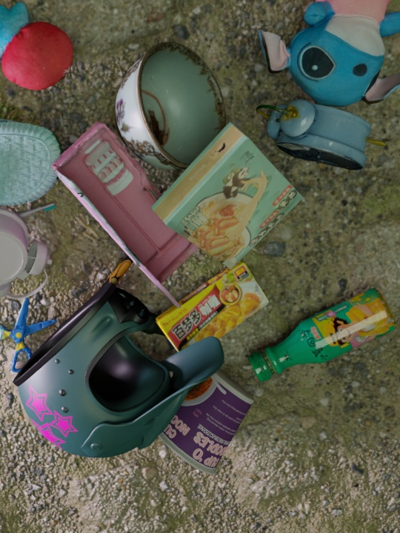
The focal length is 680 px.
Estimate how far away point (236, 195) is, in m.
0.865
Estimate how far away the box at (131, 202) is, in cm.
87.8
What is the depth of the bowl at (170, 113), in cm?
87.5
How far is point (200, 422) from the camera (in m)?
0.949
